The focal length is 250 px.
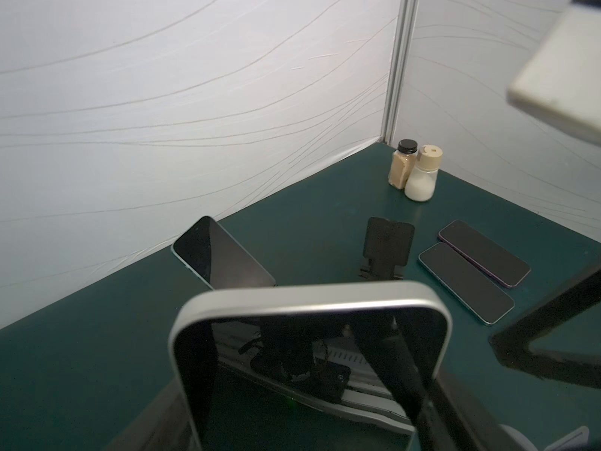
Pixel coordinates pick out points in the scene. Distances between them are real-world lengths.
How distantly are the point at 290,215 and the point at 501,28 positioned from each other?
0.574 metres

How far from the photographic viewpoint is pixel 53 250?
0.442 m

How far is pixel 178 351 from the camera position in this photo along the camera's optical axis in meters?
0.059

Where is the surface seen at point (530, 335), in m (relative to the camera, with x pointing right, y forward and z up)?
(0.107, 0.116, -0.048)

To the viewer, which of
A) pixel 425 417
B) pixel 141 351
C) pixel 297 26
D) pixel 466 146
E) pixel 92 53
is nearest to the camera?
pixel 425 417

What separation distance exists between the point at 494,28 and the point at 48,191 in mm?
871

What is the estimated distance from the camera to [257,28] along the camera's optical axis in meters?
0.442

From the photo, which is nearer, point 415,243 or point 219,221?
point 415,243

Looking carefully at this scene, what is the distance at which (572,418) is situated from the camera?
11.99 inches

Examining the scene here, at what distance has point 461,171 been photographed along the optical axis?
69.0 centimetres

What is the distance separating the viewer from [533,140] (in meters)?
0.533

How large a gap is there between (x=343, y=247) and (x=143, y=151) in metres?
0.402

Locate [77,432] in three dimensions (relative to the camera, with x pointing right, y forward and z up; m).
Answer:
(-0.282, 0.336, -0.245)

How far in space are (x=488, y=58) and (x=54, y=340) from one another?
0.972 meters

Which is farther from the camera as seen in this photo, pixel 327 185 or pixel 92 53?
pixel 327 185

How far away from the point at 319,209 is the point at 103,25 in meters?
0.461

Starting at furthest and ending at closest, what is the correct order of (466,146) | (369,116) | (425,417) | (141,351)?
(369,116) → (466,146) → (141,351) → (425,417)

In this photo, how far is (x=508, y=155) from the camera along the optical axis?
583mm

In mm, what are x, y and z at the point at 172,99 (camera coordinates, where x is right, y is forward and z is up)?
(-215, 425, 200)

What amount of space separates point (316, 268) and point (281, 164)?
0.284 meters

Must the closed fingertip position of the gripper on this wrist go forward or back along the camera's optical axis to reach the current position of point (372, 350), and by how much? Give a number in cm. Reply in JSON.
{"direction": "back", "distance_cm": 3.1}

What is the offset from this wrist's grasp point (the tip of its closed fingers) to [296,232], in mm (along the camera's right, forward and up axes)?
(-11, 456, 35)

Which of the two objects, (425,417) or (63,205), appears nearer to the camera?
(425,417)

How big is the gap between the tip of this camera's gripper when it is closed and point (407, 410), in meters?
0.037

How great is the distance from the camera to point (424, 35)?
2.019 feet

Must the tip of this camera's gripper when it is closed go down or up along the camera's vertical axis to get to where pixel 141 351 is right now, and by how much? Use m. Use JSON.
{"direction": "down", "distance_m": 0.134}

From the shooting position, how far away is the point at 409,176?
1.956 ft
